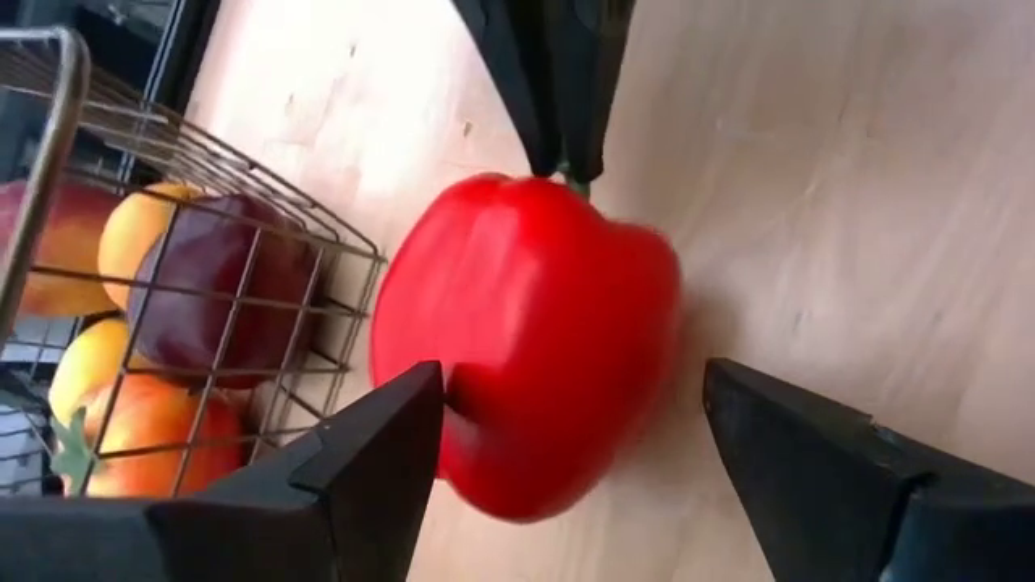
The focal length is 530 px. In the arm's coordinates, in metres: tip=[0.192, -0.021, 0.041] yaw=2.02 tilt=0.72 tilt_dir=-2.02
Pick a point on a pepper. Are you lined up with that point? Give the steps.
Pepper: at (534, 340)
Spot straight below the gripper: (570, 387)
Gap right in the image ≈ -0.003 m
Gap up in the image ≈ 0.009 m
Image right, in the arm's axes = (cos(yaw), sin(yaw)) = (cos(2.02), sin(2.02)) = (-0.434, 0.901)
Image up, in the arm's axes = (-sin(yaw), cos(yaw)) = (-0.901, -0.434)
Move = gap right * image right + gap up * image up = -0.003 * (-0.434, 0.901) + 0.009 * (-0.901, -0.434) = (-0.007, -0.007) m
Goal = tip + move = (0.192, -0.021) + (-0.007, -0.007) = (0.185, -0.028) m
Distance to move = sqrt((-0.007)^2 + (-0.007)^2) = 0.010 m
Lined up (within 0.02 m)? 0.010 < 0.02, so yes
